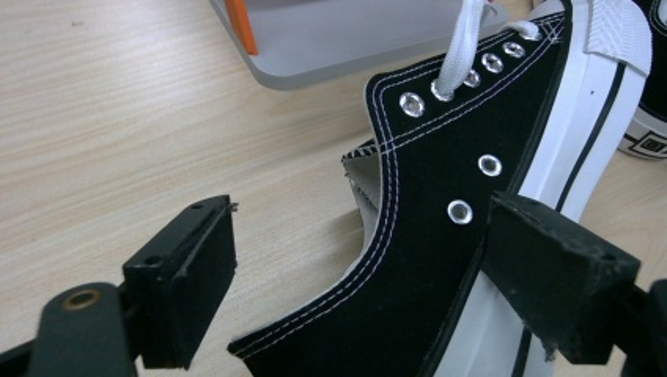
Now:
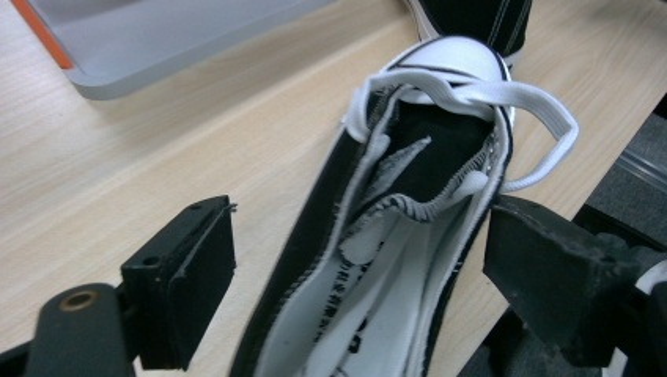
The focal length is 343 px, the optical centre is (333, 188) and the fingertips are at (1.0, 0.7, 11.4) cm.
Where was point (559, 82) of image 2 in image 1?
out of view
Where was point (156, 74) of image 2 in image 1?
[326, 75]
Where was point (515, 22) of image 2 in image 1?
out of view
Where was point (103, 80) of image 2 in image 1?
[279, 72]
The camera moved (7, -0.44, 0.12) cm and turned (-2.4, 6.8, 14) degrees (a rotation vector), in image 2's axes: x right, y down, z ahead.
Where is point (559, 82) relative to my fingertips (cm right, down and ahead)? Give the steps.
Same point in image 1: out of view, so can't triangulate
Depth by eye: about 27.6 cm
Right of the camera: about 18.4 cm
Down from the camera: about -8.7 cm
Offset = (right, down, depth) - fingertips = (18.4, -8.7, 27.6) - (1.0, 0.7, 11.4) = (17.4, -9.4, 16.2) cm
If I closed now, would that point be between the fingertips? no
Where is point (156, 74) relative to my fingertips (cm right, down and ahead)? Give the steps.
Same point in image 1: (326, 75)
Lens distortion: small
With the camera's turn undone = (326, 75) rotated by (2.4, -6.8, -14) degrees = (255, 67)
Shift in x = 255 - 156 = 99 px
Pixels from centre = 255 - 333 = -78 px
Depth = (focal length * move right - pixels from centre * move ahead) / shift = (343 * 7 - (-78) * 0.12) / 99 = (2401 - (-9.36)) / 99 = 2410.36 / 99 = 24.3 cm
Right of the camera: about -12.7 cm
Down from the camera: about -8.2 cm
Offset = (right, down, depth) - fingertips = (-12.7, -8.2, 24.3) - (1.0, 0.7, 11.4) = (-13.7, -8.9, 12.9) cm
If I closed now, would that point be between the fingertips? no
